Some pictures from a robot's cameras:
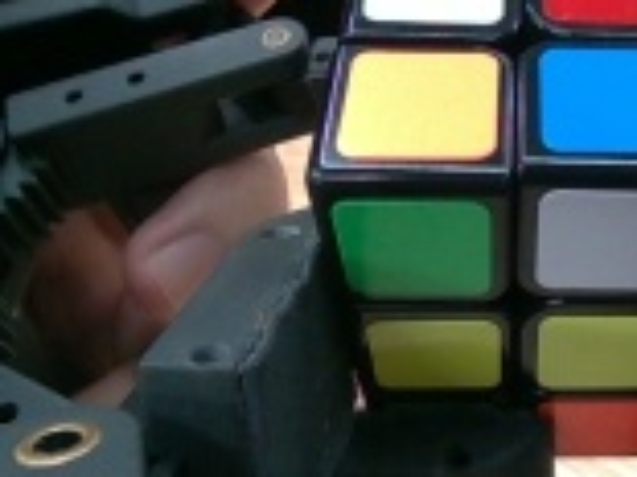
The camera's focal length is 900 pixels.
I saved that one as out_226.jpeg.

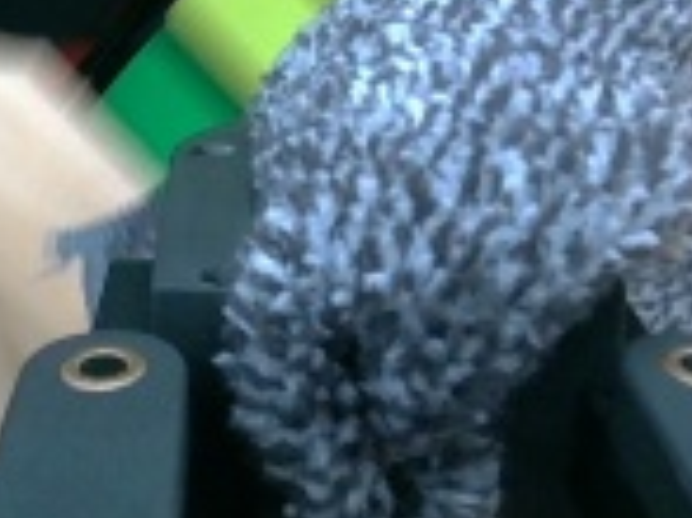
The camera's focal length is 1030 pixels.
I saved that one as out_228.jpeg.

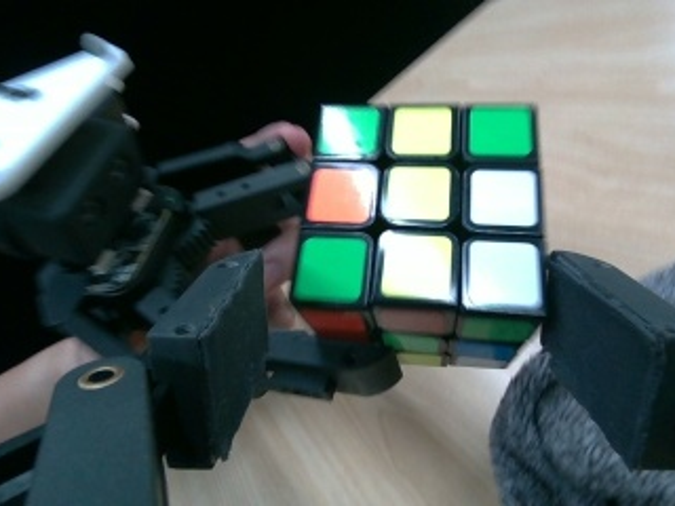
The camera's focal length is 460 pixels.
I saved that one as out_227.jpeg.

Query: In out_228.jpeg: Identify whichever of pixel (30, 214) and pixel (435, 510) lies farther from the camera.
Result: pixel (30, 214)
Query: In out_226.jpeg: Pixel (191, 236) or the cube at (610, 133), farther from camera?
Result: pixel (191, 236)
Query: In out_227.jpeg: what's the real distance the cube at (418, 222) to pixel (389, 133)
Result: 1.1 in
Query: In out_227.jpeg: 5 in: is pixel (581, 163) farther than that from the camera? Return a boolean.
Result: true
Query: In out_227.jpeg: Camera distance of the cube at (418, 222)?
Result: 3.7 in
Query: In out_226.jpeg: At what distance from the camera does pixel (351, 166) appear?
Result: 3.0 in
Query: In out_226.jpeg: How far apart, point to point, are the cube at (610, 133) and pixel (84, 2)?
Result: 4.5 in
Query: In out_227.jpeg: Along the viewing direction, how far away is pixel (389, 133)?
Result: 4.3 in
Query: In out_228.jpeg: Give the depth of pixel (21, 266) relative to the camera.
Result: 12.5 in
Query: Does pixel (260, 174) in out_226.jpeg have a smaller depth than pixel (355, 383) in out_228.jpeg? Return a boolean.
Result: false
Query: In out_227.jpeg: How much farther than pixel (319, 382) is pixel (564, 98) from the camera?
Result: 8.2 in
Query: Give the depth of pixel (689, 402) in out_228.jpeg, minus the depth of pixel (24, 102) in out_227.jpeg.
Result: -3.4 in
